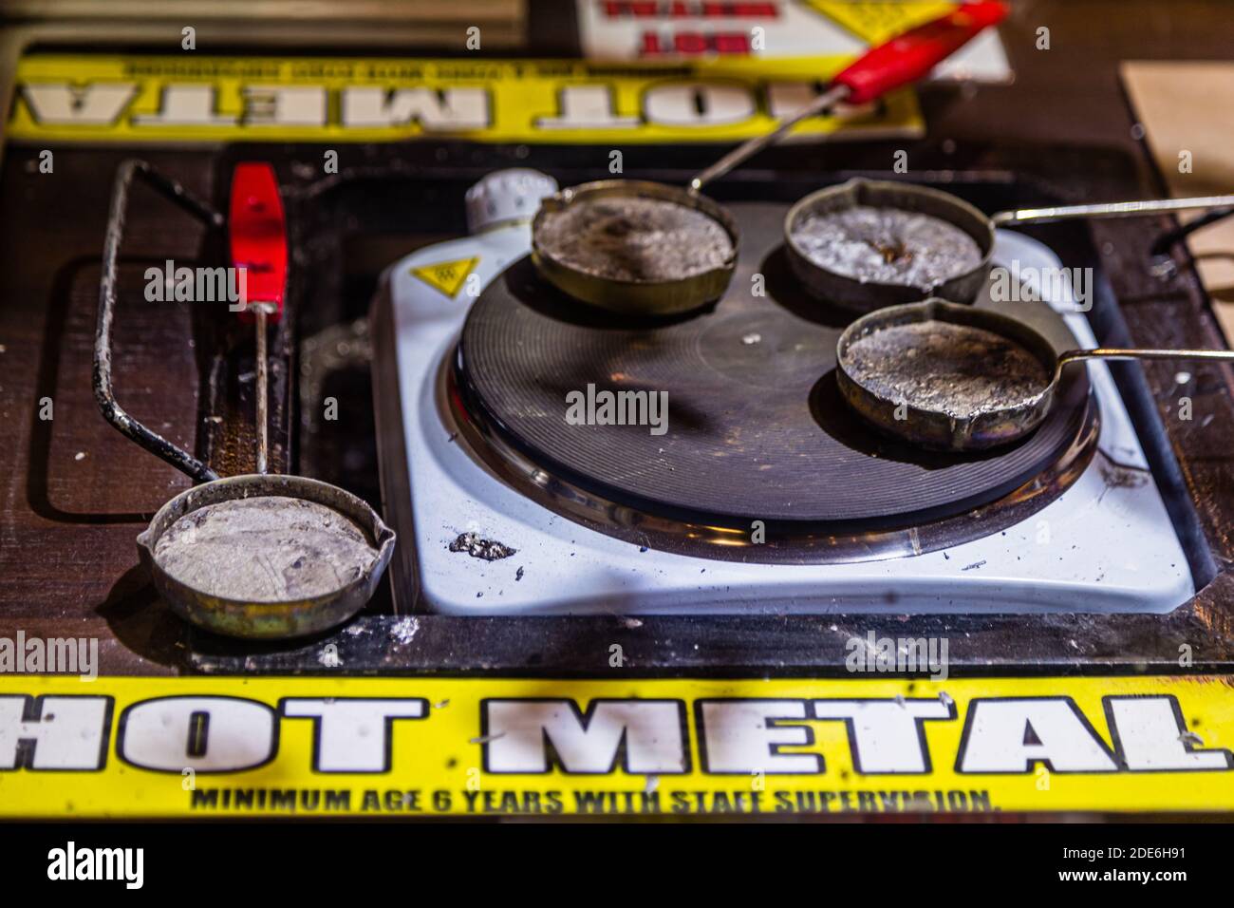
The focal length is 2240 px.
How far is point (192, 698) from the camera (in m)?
0.592
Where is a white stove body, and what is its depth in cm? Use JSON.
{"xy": [636, 579], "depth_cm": 62.5}
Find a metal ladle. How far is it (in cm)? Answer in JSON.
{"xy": [231, 485], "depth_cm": 62.4}
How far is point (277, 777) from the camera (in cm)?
57.7
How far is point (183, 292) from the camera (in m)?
0.728
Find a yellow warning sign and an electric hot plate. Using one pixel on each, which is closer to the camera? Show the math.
Yellow warning sign: pixel (426, 103), depth: about 82.2 cm
Electric hot plate: pixel (732, 406), depth: about 66.6 cm
Compare the depths: 66.6 < 82.2
Closer: electric hot plate
